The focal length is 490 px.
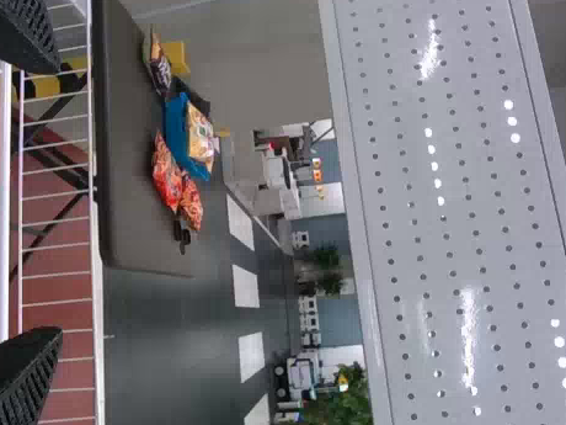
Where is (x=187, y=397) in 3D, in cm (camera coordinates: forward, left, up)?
(412.0, 81.4, -157.2)

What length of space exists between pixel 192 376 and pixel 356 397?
466.3 centimetres

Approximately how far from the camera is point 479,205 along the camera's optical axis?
0.43 metres

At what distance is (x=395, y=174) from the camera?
1.458 ft

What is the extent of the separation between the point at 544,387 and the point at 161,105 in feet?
4.73

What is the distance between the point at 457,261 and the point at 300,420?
794.9cm

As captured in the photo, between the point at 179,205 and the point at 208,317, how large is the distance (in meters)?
3.62

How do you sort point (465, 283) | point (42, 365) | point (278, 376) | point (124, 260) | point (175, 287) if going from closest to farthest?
point (42, 365)
point (465, 283)
point (124, 260)
point (175, 287)
point (278, 376)

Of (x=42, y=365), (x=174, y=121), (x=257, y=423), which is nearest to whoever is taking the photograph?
(x=42, y=365)

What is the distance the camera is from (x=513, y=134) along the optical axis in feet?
1.45

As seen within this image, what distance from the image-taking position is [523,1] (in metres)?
0.46

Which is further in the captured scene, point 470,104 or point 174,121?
point 174,121

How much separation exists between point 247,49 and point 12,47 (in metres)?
1.72

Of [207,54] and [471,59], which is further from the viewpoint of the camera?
[207,54]

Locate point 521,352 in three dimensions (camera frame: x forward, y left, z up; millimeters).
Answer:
(410, -195, -115)

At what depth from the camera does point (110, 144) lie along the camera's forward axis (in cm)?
118.4

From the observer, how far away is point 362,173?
0.45 m

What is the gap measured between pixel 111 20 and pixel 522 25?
1.13m

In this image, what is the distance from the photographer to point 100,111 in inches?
46.89

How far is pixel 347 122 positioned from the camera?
45.5 centimetres

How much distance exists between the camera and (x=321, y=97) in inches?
87.98

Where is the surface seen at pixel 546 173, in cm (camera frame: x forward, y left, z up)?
(43.5, -23.1, 3.5)

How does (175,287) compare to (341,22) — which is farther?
(175,287)
